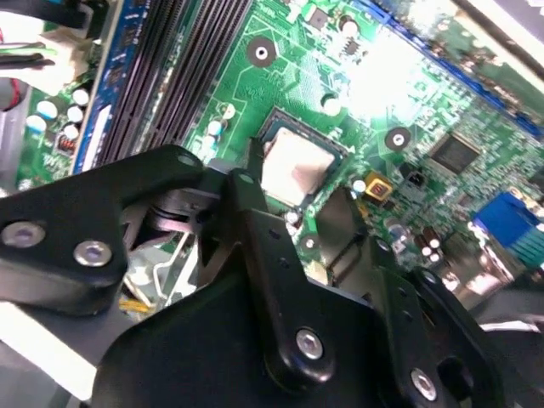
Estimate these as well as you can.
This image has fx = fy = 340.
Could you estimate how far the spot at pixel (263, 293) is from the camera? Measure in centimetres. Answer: Roughly 7.0 cm from the viewpoint.
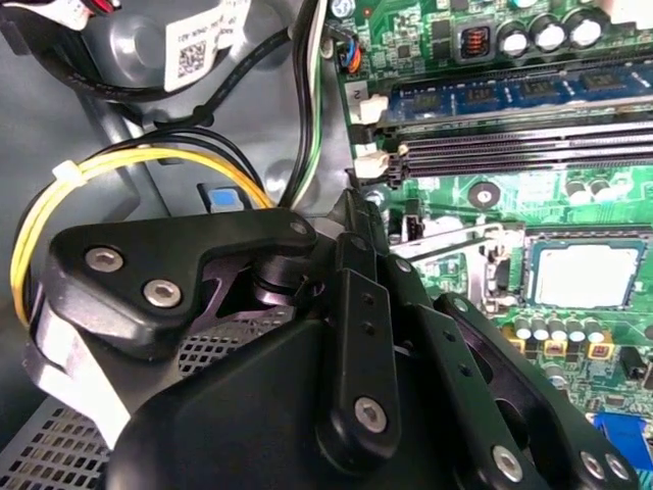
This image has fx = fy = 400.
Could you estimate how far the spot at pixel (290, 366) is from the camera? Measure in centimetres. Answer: Roughly 7.4 cm from the viewpoint.
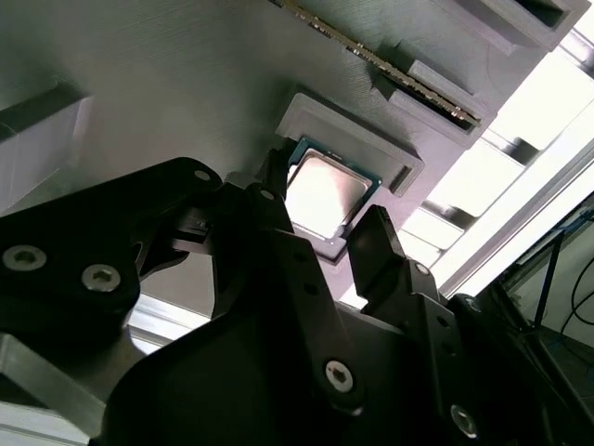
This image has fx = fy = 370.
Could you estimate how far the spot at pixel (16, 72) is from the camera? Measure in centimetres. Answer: Roughly 13.7 cm from the viewpoint.
